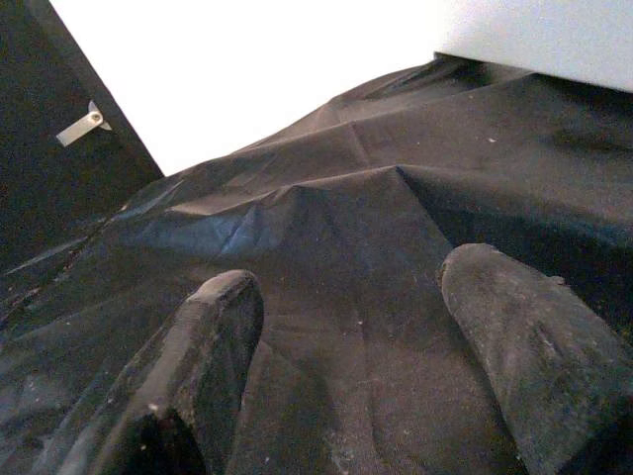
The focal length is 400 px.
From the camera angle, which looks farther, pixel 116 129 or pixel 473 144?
pixel 116 129

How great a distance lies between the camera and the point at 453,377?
0.109m

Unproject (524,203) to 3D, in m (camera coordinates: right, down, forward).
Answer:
(0.072, -0.012, 0.142)

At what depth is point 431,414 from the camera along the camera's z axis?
103mm

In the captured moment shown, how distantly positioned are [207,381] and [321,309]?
0.090m

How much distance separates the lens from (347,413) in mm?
114

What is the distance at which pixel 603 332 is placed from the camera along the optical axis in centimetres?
6.2

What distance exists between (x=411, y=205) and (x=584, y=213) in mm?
60

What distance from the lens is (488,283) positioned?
0.084 meters

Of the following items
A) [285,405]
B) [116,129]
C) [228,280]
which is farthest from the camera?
[116,129]

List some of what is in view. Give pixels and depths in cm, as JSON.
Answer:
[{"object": "small metal bracket", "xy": [82, 126], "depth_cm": 69.8}]

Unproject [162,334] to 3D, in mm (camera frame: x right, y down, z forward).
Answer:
(-27, 17, 69)

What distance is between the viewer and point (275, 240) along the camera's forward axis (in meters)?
0.187

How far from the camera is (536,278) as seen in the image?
0.248ft

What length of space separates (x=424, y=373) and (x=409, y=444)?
21 mm

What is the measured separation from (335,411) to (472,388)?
0.038 m

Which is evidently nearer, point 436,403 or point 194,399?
point 194,399

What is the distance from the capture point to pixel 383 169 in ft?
0.591
